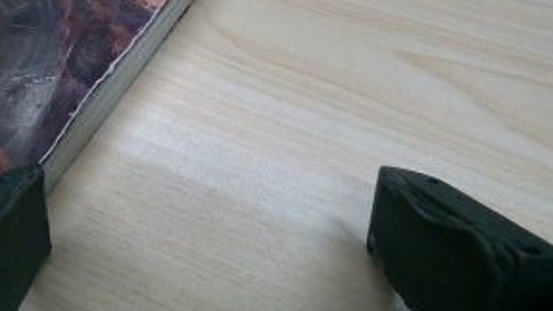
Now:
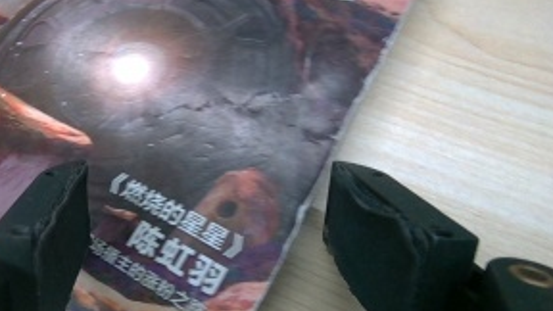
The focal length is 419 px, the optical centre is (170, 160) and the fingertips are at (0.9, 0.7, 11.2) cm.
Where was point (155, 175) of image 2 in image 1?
out of view
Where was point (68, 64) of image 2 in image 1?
out of view
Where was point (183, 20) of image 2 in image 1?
out of view
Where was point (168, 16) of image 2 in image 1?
out of view
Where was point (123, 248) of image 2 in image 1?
out of view
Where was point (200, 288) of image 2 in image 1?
out of view
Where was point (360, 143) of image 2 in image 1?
[117, 127]
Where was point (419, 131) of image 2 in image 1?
[173, 118]
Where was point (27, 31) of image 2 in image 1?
out of view
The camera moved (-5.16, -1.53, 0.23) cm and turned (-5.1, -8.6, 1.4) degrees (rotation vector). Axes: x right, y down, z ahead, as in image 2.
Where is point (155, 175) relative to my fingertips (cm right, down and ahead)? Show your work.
Same point in image 1: out of view, so can't triangulate
Depth by eye ≈ 11.6 cm
Right of the camera = (x − centre x) × depth / focal length = (155 − 170) × 11.6 / 419 = -0.4 cm
Down from the camera = (y − centre y) × depth / focal length = (175 − 160) × 11.6 / 419 = 0.4 cm
From the fingertips = (right, down, depth) − fingertips = (-0.4, 0.4, 11.6) − (0.9, 0.7, 11.2) = (-1.3, -0.3, 0.4) cm
Would the fingertips close on that exact spot? yes
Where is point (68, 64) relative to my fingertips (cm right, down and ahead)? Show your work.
Same point in image 1: out of view, so can't triangulate
Depth by eye ≈ 13.8 cm
Right of the camera = (x − centre x) × depth / focal length = (68 − 170) × 13.8 / 419 = -3.4 cm
Down from the camera = (y − centre y) × depth / focal length = (64 − 160) × 13.8 / 419 = -3.2 cm
From the fingertips = (right, down, depth) − fingertips = (-3.4, -3.2, 13.8) − (0.9, 0.7, 11.2) = (-4.3, -3.9, 2.6) cm
Would the fingertips close on that exact spot? no
